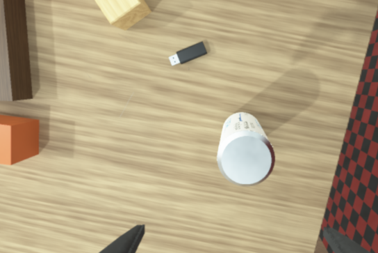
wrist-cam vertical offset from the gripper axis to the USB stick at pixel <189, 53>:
Up by 117 mm
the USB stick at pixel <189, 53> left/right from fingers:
Left by 50 mm
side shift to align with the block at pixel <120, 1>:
Left by 126 mm
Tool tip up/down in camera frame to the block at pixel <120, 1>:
Up
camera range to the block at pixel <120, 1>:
306 mm
